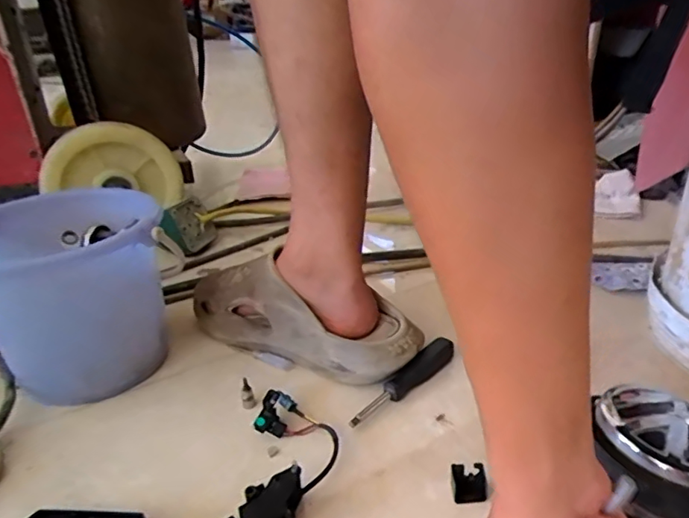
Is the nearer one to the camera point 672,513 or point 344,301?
point 672,513

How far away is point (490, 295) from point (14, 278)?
43.0 centimetres

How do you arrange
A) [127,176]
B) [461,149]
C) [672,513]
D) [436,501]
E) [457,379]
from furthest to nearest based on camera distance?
1. [127,176]
2. [457,379]
3. [436,501]
4. [672,513]
5. [461,149]

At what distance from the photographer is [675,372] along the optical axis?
514 millimetres

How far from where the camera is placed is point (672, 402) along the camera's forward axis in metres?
0.400

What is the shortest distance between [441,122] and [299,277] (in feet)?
1.214

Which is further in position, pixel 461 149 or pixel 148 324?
pixel 148 324

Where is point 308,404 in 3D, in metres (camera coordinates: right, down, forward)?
(-0.034, 0.143, 0.538)

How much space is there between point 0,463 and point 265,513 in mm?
256

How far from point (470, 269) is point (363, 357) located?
0.332m

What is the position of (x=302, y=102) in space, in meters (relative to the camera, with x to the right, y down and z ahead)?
(-0.034, -0.130, 0.458)

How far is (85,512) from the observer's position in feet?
1.438

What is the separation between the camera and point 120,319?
0.576 meters

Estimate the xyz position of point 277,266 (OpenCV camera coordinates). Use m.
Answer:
(-0.066, 0.007, 0.565)

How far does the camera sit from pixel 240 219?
0.947 meters

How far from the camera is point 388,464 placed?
1.509ft

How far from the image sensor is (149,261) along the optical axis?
556 mm

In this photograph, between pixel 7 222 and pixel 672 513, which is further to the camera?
pixel 7 222

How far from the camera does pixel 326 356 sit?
0.558 meters

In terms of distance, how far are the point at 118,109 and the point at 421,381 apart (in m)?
0.665

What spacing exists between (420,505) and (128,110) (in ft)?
2.581

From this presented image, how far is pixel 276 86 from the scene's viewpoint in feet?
1.530

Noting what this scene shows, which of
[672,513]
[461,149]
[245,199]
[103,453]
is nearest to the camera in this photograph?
[461,149]
